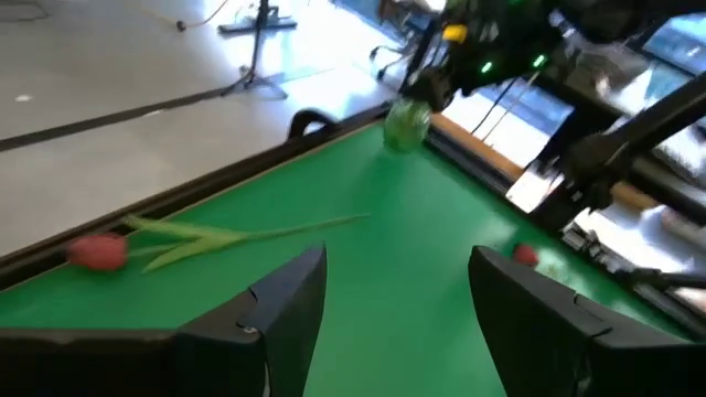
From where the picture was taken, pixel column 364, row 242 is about 47 cm away.
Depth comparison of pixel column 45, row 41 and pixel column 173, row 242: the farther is pixel column 45, row 41.
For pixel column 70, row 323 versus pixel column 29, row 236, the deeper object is pixel column 29, row 236.
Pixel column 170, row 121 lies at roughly 173 cm from the camera.
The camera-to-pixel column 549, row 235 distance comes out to 61 cm.
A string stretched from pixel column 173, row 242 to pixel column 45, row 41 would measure 223 cm.
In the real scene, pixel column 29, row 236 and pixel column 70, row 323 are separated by 118 cm, point to point.
